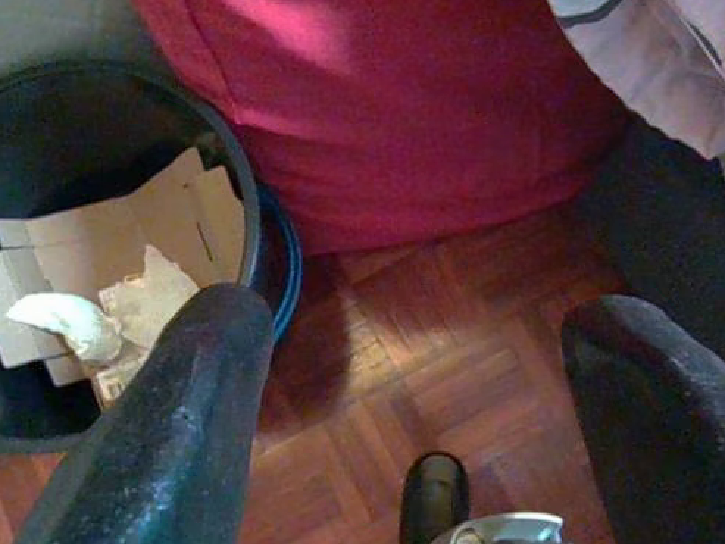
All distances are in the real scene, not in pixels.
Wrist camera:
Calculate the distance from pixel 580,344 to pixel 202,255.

Around 48.5 centimetres

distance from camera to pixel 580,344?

Around 9.6 centimetres

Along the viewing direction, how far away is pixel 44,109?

Around 49.6 centimetres

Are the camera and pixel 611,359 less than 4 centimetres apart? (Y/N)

N

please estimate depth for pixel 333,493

Around 63.1 centimetres

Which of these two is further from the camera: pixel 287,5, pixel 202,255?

Pixel 202,255

